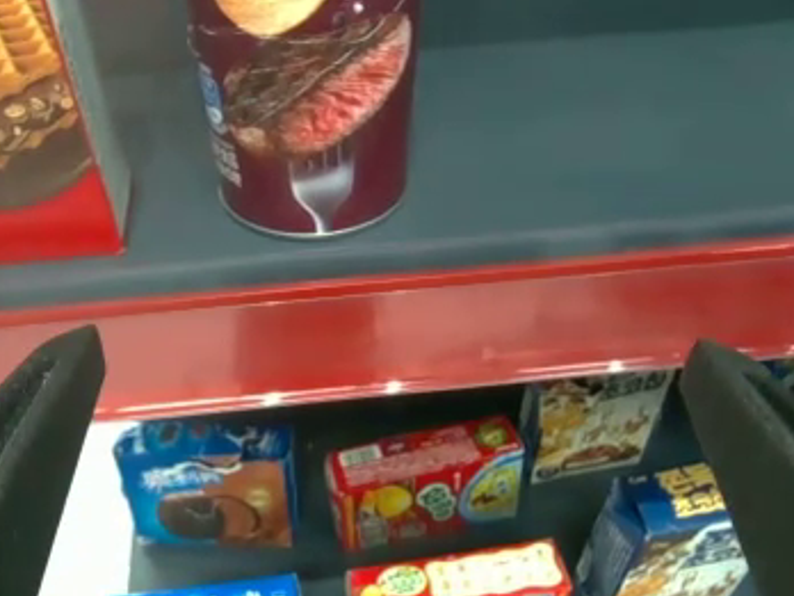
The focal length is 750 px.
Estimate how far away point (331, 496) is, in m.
0.54
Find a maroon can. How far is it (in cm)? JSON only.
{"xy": [300, 42], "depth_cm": 19.2}
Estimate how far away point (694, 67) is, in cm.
29.4
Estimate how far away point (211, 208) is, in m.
0.25
